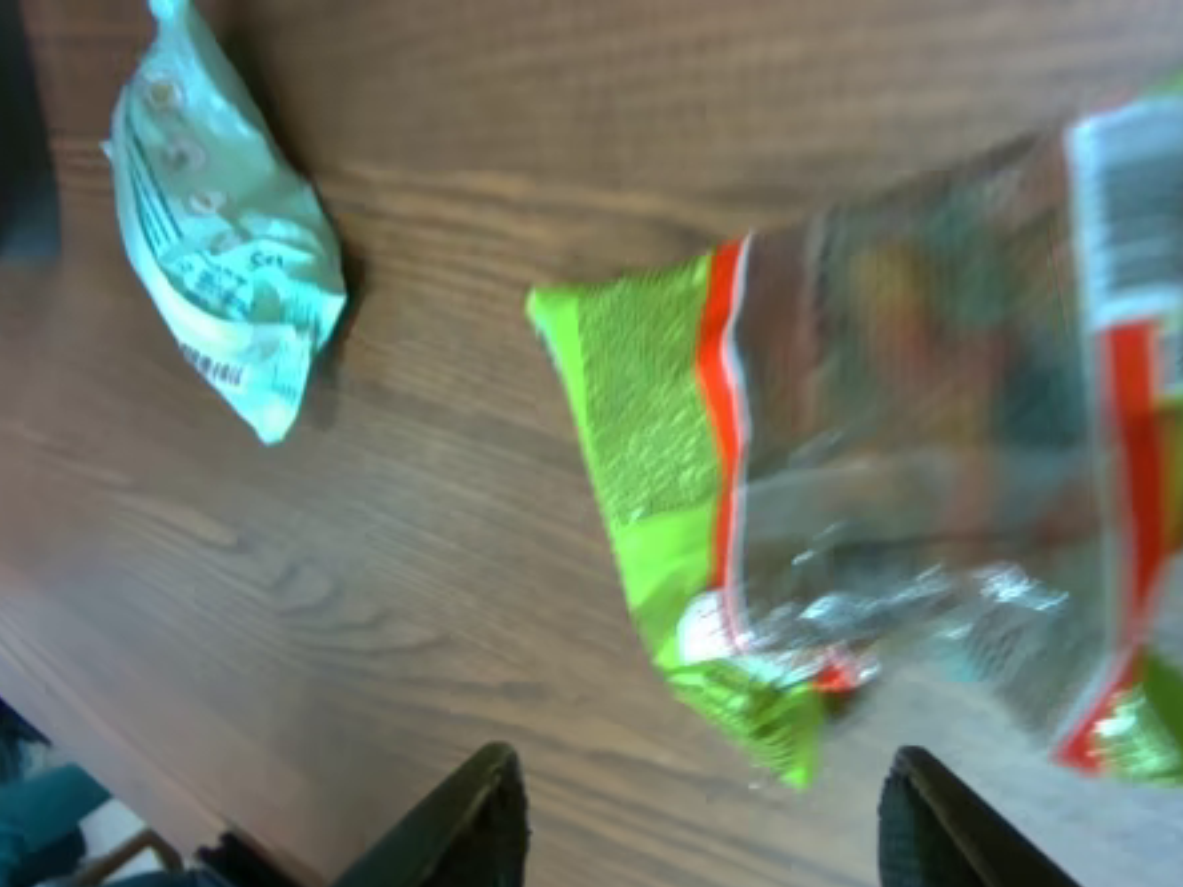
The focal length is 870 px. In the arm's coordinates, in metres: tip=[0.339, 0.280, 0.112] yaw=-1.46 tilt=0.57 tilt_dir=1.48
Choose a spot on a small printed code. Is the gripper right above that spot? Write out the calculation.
Small printed code: at (222, 374)
Where the gripper would land: (989, 489)
Gap right in the picture ≈ -0.240 m
Gap up in the picture ≈ 0.006 m
Picture right, in the arm's axes = (cos(yaw), sin(yaw)) = (cos(-1.46), sin(-1.46)) = (0.111, -0.994)
Picture up, in the arm's axes = (-sin(yaw), cos(yaw)) = (0.994, 0.111)
Move = gap right × picture right + gap up × picture up = -0.240 × (0.111, -0.994) + 0.006 × (0.994, 0.111) = (-0.021, 0.239) m
Goal = tip + move = (0.339, 0.280) + (-0.021, 0.239) = (0.318, 0.519) m
Distance to move = √((-0.021)² + 0.239²) = 0.240 m
Lined up (within 0.02 m)? 0.240 ≥ 0.02, so no
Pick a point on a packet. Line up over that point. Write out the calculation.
Packet: at (222, 225)
Where the gripper would land: (989, 489)
Gap right in the picture ≈ -0.225 m
Gap up in the picture ≈ 0.053 m
Picture right, in the arm's axes = (cos(yaw), sin(yaw)) = (cos(-1.46), sin(-1.46)) = (0.111, -0.994)
Picture up, in the arm's axes = (-sin(yaw), cos(yaw)) = (0.994, 0.111)
Move = gap right × picture right + gap up × picture up = -0.225 × (0.111, -0.994) + 0.053 × (0.994, 0.111) = (0.028, 0.230) m
Goal = tip + move = (0.339, 0.280) + (0.028, 0.230) = (0.367, 0.510) m
Distance to move = √(0.028² + 0.230²) = 0.232 m
Lined up already (within 0.02 m)? 0.232 ≥ 0.02, so no
